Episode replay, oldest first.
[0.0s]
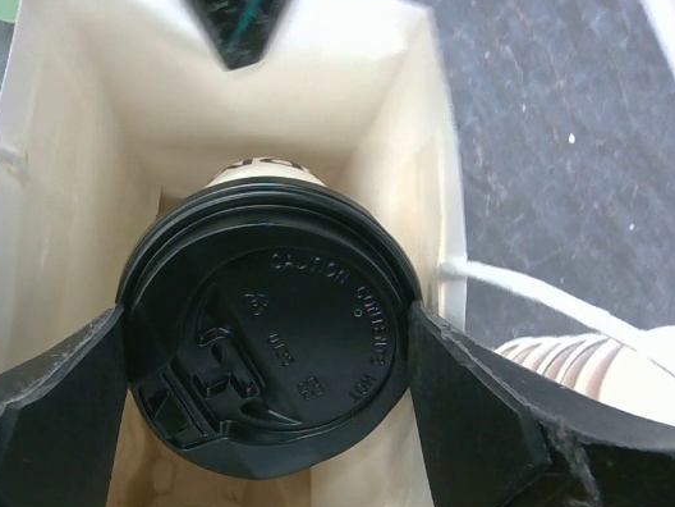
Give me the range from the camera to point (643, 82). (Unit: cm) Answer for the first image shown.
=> It's roughly 58.6 cm from the lens.
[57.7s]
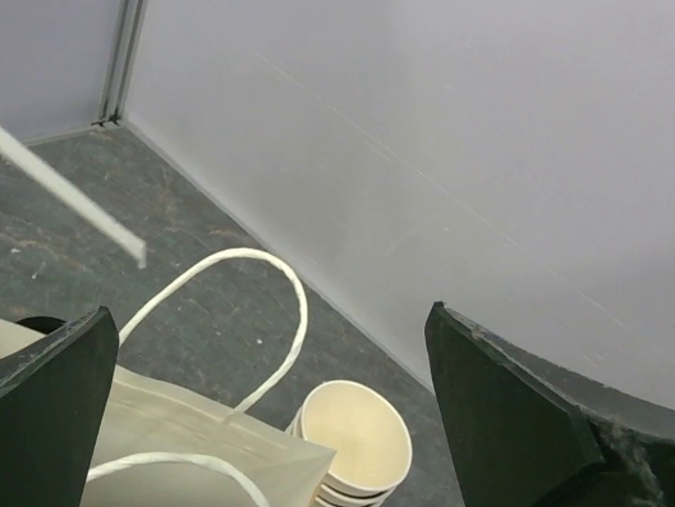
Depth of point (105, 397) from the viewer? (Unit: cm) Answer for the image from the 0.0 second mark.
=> It's roughly 11.5 cm from the lens.
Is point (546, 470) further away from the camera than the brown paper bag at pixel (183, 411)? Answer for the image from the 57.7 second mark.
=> no
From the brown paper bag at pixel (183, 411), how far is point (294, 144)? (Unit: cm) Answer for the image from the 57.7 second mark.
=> About 55.8 cm.
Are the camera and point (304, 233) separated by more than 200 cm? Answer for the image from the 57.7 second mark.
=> no
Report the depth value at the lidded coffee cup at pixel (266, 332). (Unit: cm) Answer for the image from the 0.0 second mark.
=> Depth: 14.5 cm.
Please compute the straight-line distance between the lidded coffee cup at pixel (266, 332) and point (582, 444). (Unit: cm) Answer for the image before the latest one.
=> The distance is about 9.1 cm.
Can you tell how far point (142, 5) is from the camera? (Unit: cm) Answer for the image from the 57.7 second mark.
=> Depth: 86.0 cm.
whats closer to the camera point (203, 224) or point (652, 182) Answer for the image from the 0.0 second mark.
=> Point (203, 224) is closer to the camera.
